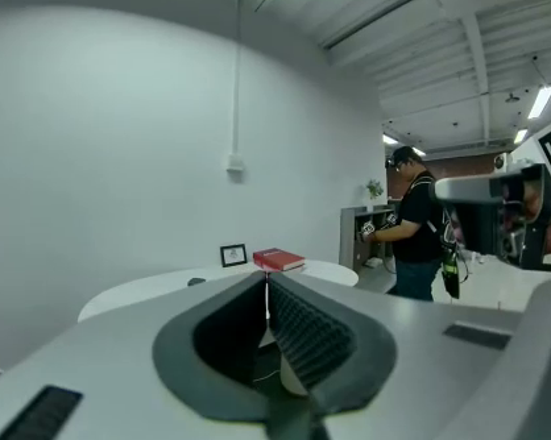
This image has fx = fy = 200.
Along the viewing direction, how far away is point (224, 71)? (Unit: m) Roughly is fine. roughly 1.0 meters
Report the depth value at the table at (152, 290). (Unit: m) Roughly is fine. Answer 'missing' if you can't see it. roughly 0.7 meters
